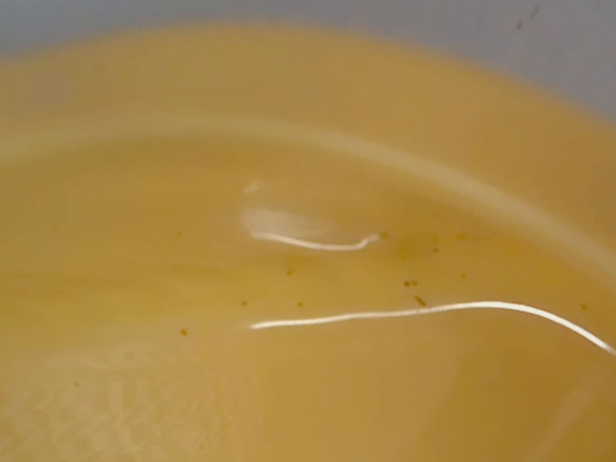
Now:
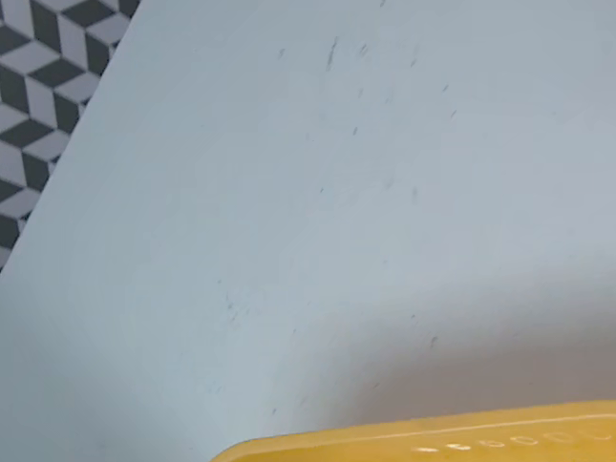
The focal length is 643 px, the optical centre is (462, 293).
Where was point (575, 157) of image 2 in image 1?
out of view
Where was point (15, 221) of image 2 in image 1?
out of view
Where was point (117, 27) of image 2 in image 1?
out of view
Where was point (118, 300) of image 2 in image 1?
out of view
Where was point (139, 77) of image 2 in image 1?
out of view
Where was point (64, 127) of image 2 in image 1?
out of view
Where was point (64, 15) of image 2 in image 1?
out of view
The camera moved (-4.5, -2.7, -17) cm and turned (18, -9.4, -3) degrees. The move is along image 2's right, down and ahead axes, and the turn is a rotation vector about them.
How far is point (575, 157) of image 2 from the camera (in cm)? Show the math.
Same point in image 1: out of view, so can't triangulate
Depth by eye: about 30.1 cm
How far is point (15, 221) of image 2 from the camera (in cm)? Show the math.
Same point in image 1: out of view, so can't triangulate
Depth by eye: about 50.0 cm
